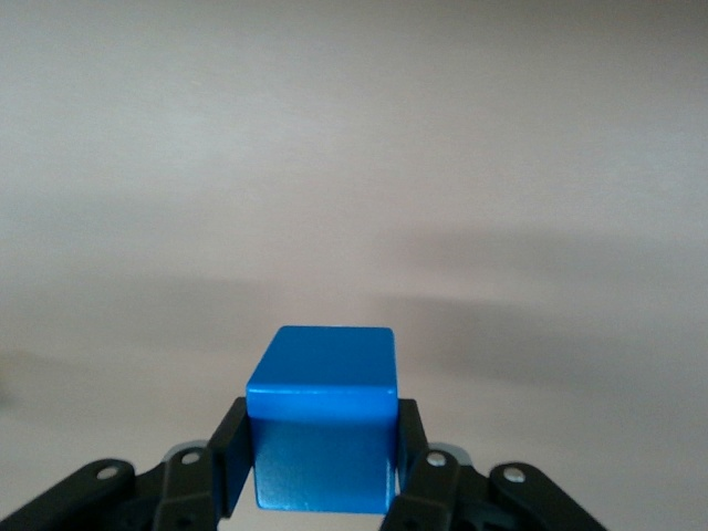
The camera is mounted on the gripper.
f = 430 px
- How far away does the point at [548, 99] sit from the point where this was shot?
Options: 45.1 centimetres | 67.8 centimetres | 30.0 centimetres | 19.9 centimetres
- 30.0 centimetres
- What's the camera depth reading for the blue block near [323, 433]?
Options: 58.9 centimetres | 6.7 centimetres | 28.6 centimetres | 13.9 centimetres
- 13.9 centimetres
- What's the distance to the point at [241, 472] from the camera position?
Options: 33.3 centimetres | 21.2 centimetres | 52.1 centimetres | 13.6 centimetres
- 13.6 centimetres
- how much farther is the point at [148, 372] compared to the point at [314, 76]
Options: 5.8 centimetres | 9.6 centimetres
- 5.8 centimetres
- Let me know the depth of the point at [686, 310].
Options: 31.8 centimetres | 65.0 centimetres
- 31.8 centimetres
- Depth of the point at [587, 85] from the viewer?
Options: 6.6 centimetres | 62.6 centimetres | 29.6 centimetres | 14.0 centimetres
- 29.6 centimetres
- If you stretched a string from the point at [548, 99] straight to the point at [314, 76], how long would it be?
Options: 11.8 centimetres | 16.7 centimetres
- 16.7 centimetres
